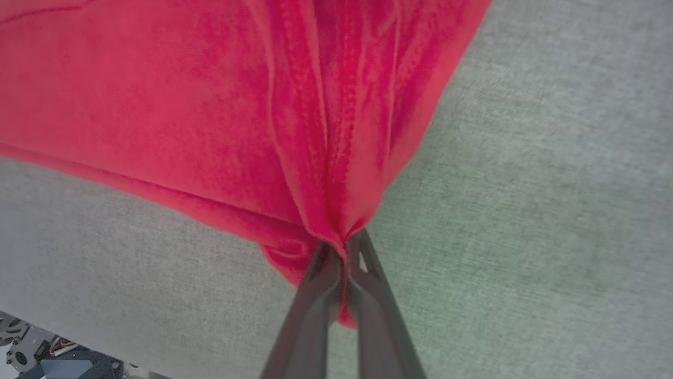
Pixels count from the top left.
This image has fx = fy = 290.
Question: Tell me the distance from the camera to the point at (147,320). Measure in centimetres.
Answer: 13.9

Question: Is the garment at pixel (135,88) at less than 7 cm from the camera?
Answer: No.

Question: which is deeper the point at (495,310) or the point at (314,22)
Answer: point at (495,310)

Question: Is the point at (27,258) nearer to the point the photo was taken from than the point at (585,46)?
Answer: No.

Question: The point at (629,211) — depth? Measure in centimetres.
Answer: 9.4

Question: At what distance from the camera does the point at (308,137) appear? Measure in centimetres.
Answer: 9.4

